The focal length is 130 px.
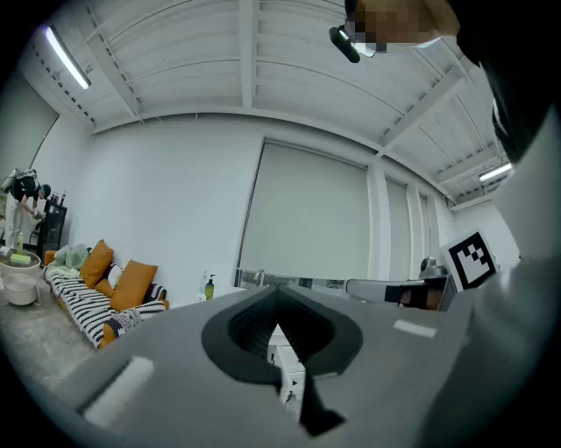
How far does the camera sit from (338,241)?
1.438 m

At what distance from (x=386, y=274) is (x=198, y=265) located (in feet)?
6.737

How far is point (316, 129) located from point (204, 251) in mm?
1998

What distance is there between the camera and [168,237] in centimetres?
104.0

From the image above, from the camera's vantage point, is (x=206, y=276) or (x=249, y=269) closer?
(x=206, y=276)

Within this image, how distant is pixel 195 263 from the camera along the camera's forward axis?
3.389 feet

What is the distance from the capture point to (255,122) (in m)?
1.455

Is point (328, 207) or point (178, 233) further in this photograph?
point (328, 207)

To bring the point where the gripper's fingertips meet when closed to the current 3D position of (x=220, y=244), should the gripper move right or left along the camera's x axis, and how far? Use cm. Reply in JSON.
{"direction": "left", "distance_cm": 49.7}

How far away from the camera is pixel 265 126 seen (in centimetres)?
145.6

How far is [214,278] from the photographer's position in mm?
1029

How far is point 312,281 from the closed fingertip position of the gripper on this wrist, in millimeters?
1453

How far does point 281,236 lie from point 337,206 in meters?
0.794

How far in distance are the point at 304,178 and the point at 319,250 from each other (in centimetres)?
86.1

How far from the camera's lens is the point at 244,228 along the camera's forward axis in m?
1.320

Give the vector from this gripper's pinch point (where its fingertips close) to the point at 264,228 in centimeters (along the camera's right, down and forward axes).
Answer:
(-13.3, 2.6, 124.1)

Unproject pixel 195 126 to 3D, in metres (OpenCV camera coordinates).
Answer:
(-1.043, -1.233, 1.343)

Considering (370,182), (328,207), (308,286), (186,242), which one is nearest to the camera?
(186,242)

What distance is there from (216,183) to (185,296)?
1.102 metres

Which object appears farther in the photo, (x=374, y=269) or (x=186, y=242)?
(x=374, y=269)

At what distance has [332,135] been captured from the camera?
5.146ft

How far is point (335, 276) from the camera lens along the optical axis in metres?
1.344

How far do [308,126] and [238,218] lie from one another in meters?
1.533

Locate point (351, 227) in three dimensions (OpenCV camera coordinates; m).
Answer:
(0.917, 0.085, 1.500)

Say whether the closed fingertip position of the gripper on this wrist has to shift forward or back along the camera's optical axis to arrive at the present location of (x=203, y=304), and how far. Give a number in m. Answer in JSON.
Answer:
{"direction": "back", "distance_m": 0.042}

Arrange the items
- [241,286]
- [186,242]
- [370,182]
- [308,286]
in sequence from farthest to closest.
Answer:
1. [370,182]
2. [308,286]
3. [241,286]
4. [186,242]

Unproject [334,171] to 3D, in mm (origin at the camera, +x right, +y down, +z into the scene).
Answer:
(782, -666, 1643)
